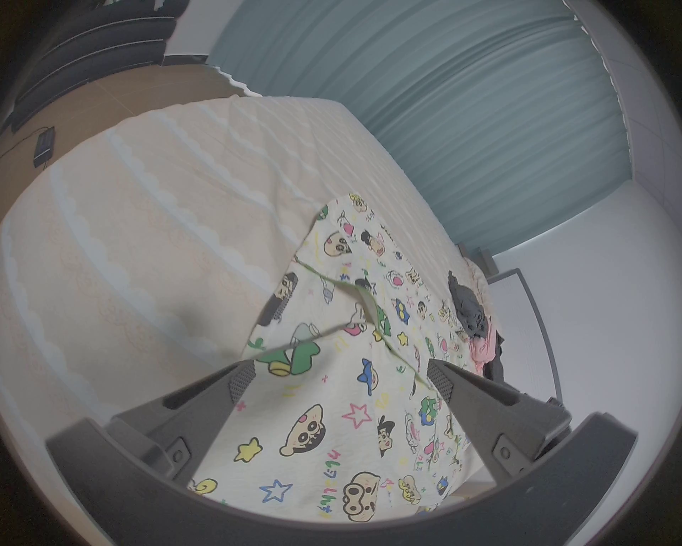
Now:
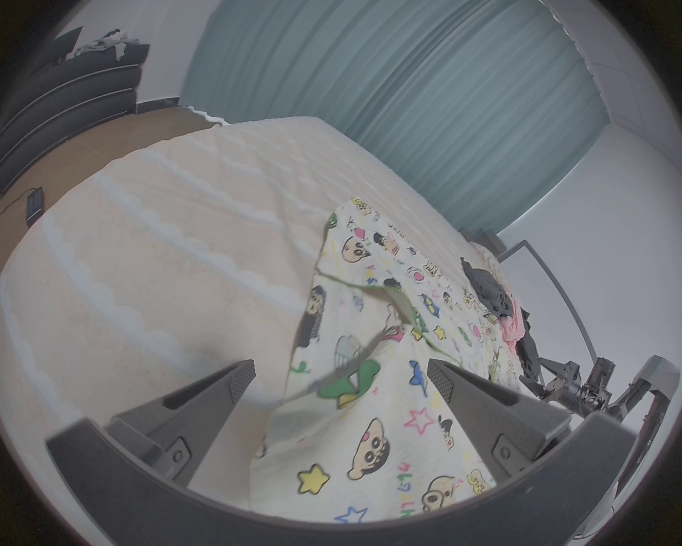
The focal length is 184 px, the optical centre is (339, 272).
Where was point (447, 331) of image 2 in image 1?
[411, 338]
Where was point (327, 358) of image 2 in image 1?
[283, 340]
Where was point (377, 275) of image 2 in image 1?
[350, 273]
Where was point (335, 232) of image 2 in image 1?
[322, 224]
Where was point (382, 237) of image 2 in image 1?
[370, 237]
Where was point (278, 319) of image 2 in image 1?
[247, 296]
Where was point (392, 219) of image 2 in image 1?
[386, 220]
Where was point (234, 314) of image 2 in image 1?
[208, 285]
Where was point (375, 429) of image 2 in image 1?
[315, 413]
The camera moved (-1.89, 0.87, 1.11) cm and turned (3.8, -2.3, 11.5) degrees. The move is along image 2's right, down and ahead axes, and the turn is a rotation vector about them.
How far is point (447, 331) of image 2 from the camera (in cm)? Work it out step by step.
Match in image 1: (411, 338)
Lens distortion: too large to triangulate
Depth by eye: about 26.9 cm
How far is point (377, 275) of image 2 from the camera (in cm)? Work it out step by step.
Match in image 1: (350, 273)
Lens distortion: small
With the camera's turn undone = (350, 273) rotated by (-3.8, 2.3, -11.5) degrees = (359, 282)
Disparity in x = 359 - 377 = -18 px
Pixels from centre = 359 - 339 = 20 px
Depth = (focal length * move right - pixels from centre * move ahead) / disparity = (184 * (-1.89) - 20 * 1.11) / (-18) = (-347.76 - 22.2) / (-18) = -369.96 / (-18) = 20.6 cm
